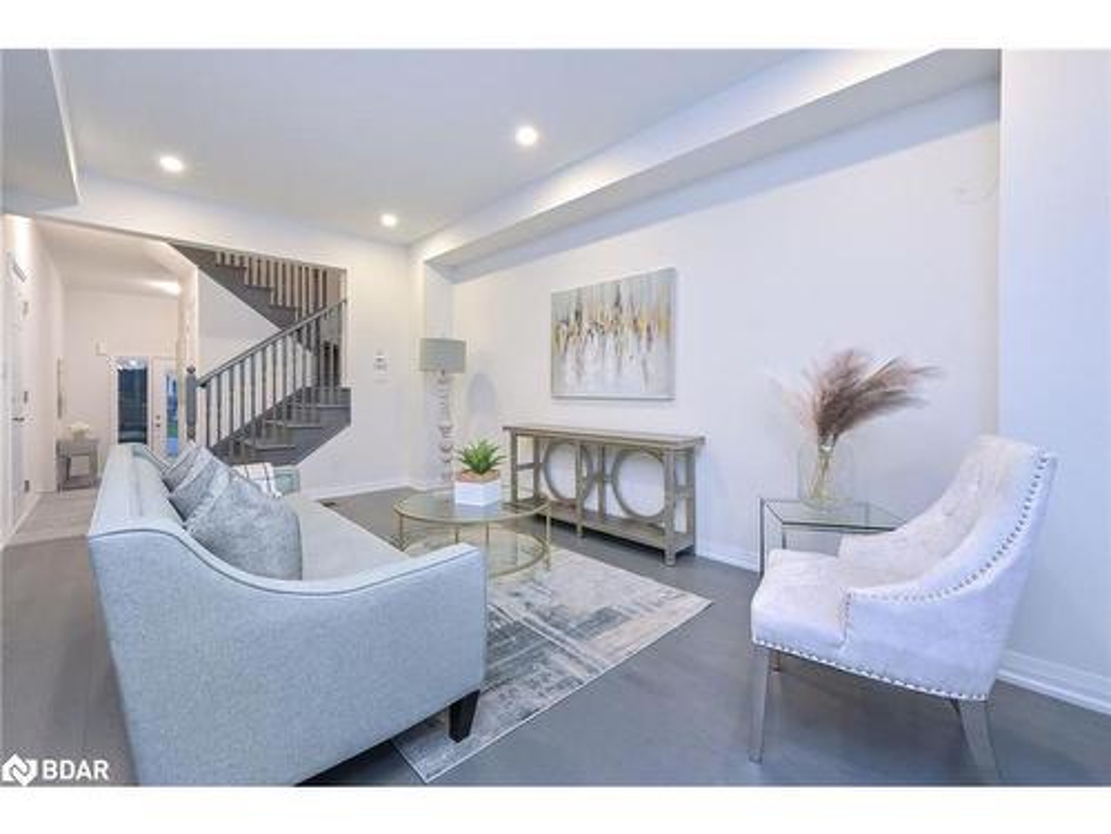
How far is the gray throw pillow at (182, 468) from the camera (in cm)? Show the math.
Edge pixels: (199, 444), (167, 489)
Actual span ≈ 23.8 cm
Span in pixels = √((199 − 167)² + (489 − 444)²) = 55 px
Focal length ≈ 480 px
Distance = focal length × actual span / span in pixels = 480 × 23.8 / 55 = 207.7 cm
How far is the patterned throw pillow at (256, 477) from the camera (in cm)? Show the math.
Edge pixels: (235, 465), (280, 497)
Actual span ≈ 33.8 cm
Span in pixels = √((280 − 235)² + (497 − 465)²) = 55 px
Distance = focal length × actual span / span in pixels = 480 × 33.8 / 55 = 295.0 cm
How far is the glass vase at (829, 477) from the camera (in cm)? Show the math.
Edge pixels: (839, 442), (839, 506)
Actual span ≈ 32.5 cm
Span in pixels = 506 − 442 = 64 px
Distance = focal length × actual span / span in pixels = 480 × 32.5 / 64 = 243.8 cm
